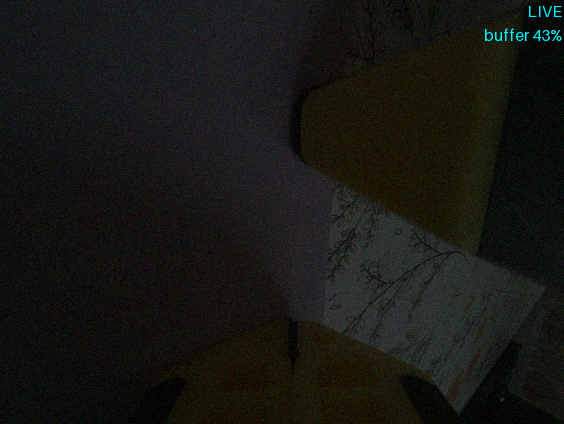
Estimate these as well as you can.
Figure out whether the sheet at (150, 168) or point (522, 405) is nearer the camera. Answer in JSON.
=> {"result": "sheet at (150, 168)"}
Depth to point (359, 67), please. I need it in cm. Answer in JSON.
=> {"result_cm": 8.5}
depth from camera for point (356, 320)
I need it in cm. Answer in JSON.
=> {"result_cm": 12.1}
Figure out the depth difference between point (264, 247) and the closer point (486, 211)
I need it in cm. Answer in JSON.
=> {"result_cm": 2.7}
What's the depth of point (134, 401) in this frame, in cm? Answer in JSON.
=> {"result_cm": 6.7}
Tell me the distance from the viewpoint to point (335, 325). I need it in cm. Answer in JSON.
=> {"result_cm": 11.2}
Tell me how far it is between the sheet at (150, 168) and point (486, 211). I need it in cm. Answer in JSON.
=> {"result_cm": 5.4}
